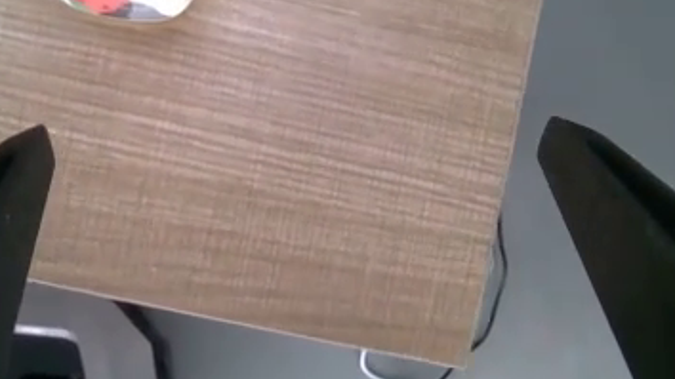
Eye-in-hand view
1. Find the distance between pixel (4,21) and the camera. Answer in cm. Tell me briefly.
Roughly 25.0 cm.
2. Find the distance between pixel (10,256) and the camera. Answer in cm. Tell me briefly.
Roughly 9.6 cm.
3. Find the distance between pixel (306,218) and the camera. Answer in cm. Tell me briefly.
Roughly 28.0 cm.
4. Find the distance between pixel (267,172) and the camera. Answer in cm. Tell me briefly.
Roughly 27.6 cm.
5. Find the distance between pixel (466,187) and the camera. Answer in cm. Tell me briefly.
Roughly 29.8 cm.
6. Find the distance between pixel (435,132) and the camera. Answer in cm. Tell me briefly.
Roughly 29.4 cm.
7. Tell me how far into the scene pixel (559,261) sits, measured from the camera. Answer in cm. Answer in a sentence.
It's roughly 112.9 cm from the lens.
